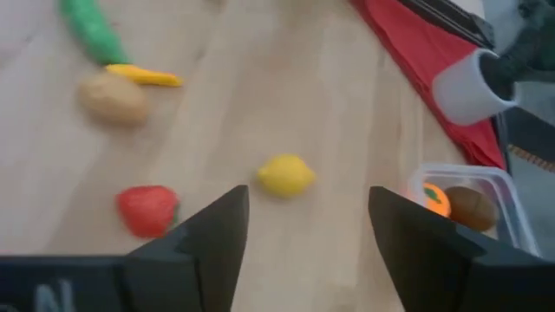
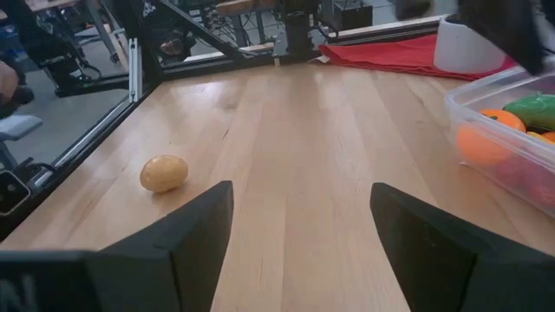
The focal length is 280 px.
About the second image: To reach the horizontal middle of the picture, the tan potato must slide right.
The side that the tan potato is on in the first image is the left.
